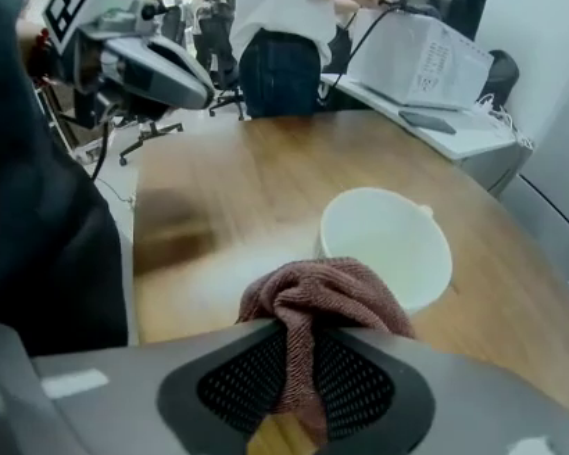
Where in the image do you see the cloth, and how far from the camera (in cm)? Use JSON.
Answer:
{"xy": [318, 293], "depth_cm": 9.9}

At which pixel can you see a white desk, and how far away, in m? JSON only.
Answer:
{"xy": [439, 124], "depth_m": 0.435}

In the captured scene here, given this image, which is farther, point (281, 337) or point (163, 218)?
point (163, 218)

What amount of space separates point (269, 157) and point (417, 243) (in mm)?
265

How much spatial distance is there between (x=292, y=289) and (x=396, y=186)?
0.921ft

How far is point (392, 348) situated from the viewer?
6.9 centimetres

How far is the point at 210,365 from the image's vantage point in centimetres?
6.0

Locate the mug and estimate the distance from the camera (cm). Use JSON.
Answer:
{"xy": [390, 244], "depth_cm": 15.2}

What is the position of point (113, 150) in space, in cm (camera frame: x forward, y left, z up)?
(167.6, 169.3, 72.7)

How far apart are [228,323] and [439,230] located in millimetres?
186

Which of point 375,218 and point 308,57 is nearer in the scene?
point 375,218

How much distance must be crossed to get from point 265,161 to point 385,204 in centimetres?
22.7

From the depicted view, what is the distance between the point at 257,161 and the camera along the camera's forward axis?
325 millimetres

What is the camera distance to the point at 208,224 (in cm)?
24.4

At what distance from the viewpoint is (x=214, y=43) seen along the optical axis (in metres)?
1.488

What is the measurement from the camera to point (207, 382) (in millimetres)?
56

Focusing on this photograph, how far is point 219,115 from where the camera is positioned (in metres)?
1.998

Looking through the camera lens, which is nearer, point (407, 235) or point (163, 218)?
point (407, 235)

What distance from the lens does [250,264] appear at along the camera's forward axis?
21.4cm

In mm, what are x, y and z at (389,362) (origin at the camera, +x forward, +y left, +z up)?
(60, -35, -48)
